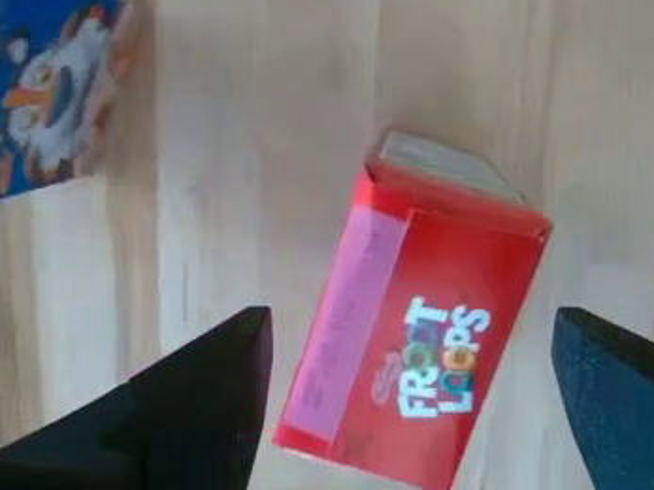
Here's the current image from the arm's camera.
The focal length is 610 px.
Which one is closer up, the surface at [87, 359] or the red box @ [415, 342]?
the red box @ [415, 342]
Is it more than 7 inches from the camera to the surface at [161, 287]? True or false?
true
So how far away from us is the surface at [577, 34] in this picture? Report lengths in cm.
22.2 centimetres
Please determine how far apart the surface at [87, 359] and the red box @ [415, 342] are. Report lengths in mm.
205 millimetres
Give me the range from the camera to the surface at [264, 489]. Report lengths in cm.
29.1 centimetres
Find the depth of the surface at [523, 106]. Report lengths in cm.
23.1 centimetres
